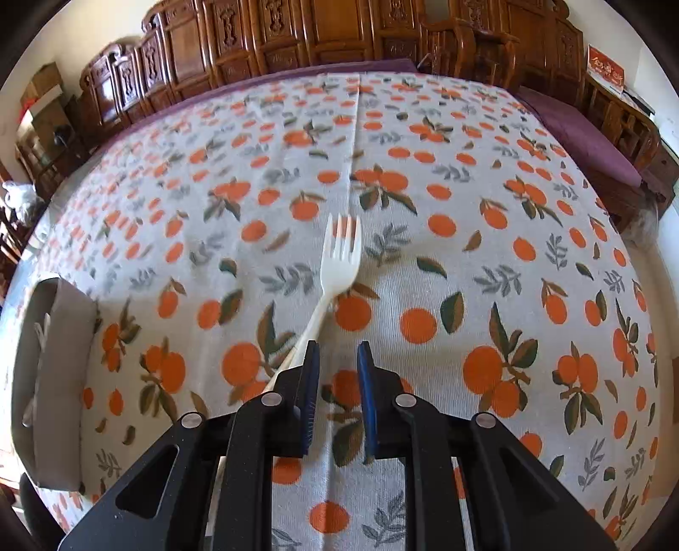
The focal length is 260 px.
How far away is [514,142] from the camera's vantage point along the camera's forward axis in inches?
8.83

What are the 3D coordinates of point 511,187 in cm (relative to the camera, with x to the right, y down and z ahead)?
(15.6, -8.9, 18.6)

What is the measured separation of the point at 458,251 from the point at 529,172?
154mm

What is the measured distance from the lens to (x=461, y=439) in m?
0.064

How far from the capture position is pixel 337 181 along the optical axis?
8.05 inches

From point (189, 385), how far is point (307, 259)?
11.3cm

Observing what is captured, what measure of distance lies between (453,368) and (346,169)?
0.582ft

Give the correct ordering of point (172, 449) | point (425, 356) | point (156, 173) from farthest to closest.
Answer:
point (156, 173), point (425, 356), point (172, 449)

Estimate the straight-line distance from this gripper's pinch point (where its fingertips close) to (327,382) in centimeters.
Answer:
1.6

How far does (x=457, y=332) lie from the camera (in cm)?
13.5

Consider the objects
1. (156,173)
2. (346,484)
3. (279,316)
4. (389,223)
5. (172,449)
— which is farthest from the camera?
(156,173)

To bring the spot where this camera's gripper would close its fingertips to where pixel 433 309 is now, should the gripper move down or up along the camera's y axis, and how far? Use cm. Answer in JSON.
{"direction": "up", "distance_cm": 2.3}

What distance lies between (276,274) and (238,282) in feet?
0.090

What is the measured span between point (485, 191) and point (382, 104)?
0.649 ft

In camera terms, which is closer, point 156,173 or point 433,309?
point 433,309

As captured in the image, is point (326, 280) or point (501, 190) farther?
point (501, 190)

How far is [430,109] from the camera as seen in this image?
0.873 feet

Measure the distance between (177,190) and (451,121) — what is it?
331mm

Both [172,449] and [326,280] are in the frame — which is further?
[326,280]

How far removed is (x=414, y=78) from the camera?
341 millimetres

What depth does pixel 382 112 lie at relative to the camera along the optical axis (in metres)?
0.266

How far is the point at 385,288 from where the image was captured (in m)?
0.153

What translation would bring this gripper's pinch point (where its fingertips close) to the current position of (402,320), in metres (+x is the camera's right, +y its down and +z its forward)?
(0.035, -0.017, 0.013)

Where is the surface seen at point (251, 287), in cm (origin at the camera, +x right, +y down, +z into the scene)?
(-5.6, 0.1, 16.4)

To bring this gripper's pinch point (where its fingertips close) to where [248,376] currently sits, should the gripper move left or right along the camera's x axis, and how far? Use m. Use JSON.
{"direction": "left", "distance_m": 0.052}

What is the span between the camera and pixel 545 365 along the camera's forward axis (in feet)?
0.380

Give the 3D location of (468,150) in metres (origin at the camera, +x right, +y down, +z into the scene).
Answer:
(0.133, -0.139, 0.216)
